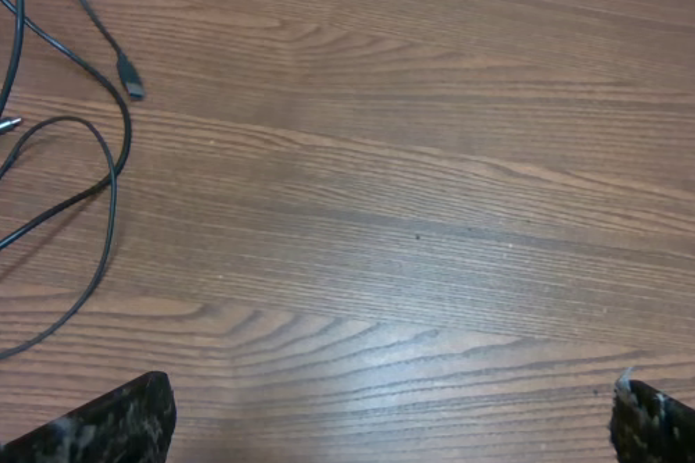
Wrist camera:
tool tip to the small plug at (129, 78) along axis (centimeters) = 33.5
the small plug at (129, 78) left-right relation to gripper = left
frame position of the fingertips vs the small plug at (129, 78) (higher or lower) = lower
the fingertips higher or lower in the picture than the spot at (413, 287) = lower
